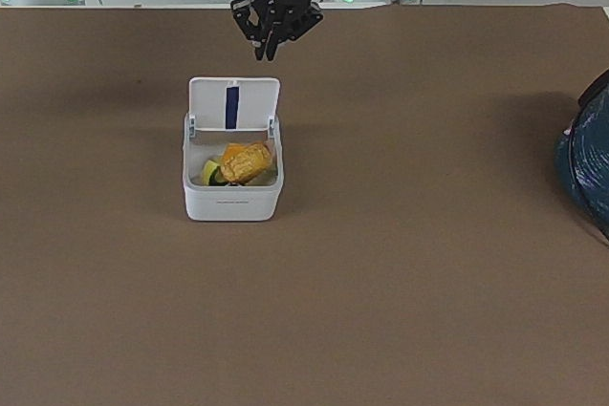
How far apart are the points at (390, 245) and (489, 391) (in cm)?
23.8
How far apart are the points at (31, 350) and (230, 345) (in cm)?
28.3
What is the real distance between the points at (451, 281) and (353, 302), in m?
0.160
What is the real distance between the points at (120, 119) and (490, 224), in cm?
65.5
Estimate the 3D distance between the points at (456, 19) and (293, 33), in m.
0.563
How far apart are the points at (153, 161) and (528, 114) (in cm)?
69.7
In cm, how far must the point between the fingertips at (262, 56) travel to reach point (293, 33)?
6.6
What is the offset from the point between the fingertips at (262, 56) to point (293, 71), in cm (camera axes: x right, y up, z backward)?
8.0, 0.1, -26.8
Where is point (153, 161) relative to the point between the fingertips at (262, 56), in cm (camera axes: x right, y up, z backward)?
-17.8, -16.7, -14.1
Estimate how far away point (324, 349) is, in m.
0.840
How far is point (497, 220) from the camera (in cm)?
96.4
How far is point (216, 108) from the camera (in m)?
0.915
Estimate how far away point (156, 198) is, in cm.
97.5
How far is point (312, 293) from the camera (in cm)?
88.7
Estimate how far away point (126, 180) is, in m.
0.993
